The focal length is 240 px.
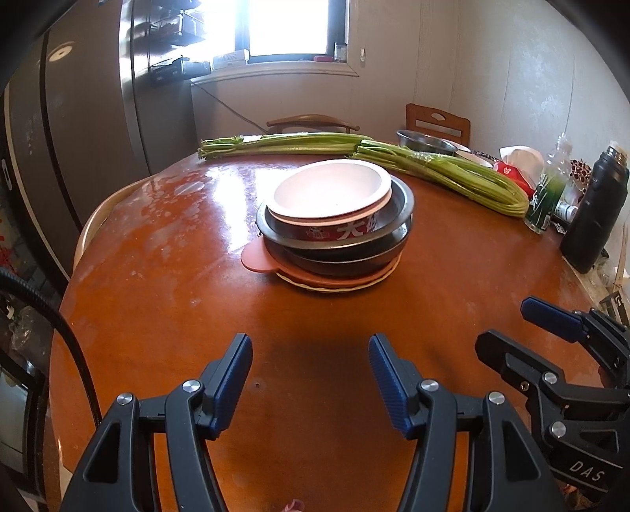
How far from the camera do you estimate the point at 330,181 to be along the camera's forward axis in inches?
8.83

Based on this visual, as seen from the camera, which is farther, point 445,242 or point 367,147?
point 367,147

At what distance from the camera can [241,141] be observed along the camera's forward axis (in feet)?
1.577

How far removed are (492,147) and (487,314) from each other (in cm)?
119.1

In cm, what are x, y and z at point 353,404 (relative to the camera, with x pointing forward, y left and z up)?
(15.0, -2.8, -9.0)

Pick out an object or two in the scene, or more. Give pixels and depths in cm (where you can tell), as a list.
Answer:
- round wooden table [165,275]: 22.8 cm
- black flask [594,212]
- white-and-red bowl [330,197]: 22.4 cm

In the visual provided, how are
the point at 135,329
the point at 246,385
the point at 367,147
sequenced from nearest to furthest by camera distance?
the point at 246,385
the point at 135,329
the point at 367,147

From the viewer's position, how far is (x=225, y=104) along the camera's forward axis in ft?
3.337

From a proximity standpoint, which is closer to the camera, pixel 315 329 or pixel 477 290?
pixel 315 329

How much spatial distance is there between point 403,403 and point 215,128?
147.4 centimetres

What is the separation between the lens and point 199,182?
0.398m

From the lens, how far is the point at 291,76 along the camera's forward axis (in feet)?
3.140

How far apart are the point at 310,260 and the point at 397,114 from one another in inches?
56.04

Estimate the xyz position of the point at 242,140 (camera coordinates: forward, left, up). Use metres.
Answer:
(0.482, 0.164, 0.313)

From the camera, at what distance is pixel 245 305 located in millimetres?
207

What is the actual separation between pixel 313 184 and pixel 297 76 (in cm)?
121.7

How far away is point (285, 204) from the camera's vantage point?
204mm

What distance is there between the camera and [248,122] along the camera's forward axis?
1.118m
